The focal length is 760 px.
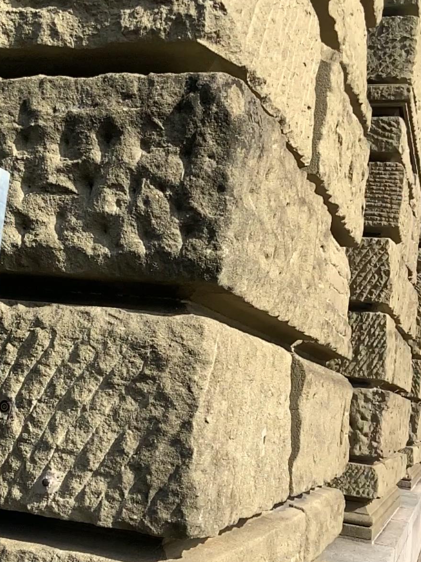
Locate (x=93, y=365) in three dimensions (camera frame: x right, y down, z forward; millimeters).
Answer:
(-241, 173, 1560)

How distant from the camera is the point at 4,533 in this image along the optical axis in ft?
5.18

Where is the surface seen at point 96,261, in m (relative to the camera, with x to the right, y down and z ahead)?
(-0.24, -0.04, 1.59)

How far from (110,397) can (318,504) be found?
142cm

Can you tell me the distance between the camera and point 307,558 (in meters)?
2.58

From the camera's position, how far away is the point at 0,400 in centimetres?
161

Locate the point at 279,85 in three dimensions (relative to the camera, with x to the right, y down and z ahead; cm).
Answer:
(18, -52, 207)

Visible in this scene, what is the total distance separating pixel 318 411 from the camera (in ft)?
9.09

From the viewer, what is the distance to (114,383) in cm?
154

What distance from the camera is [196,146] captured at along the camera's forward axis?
159cm

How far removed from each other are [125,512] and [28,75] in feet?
3.36

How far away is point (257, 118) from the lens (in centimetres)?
174

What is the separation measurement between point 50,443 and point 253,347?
576mm

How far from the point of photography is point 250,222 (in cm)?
174

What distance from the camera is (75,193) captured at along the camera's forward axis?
5.39ft

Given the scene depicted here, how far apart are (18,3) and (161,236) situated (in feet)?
2.23
